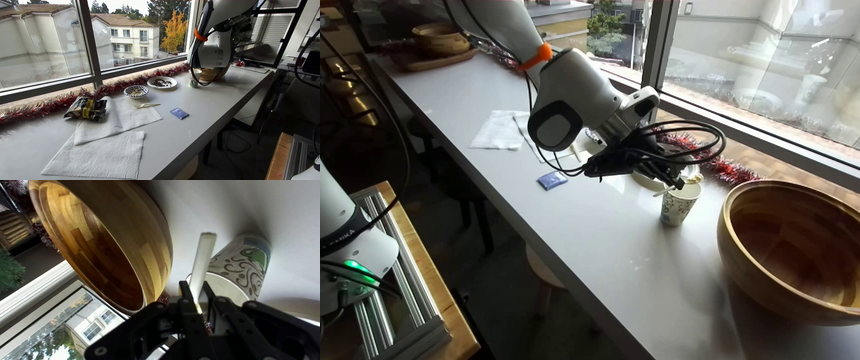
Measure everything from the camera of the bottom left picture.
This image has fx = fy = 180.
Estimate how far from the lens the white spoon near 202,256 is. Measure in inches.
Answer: 5.3 in
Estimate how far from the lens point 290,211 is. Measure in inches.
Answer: 8.4 in
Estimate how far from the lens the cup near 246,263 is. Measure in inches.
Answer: 8.1 in
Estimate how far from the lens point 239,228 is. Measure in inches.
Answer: 10.5 in
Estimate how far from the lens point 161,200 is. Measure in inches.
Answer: 13.0 in
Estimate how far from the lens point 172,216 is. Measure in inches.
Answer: 13.3 in
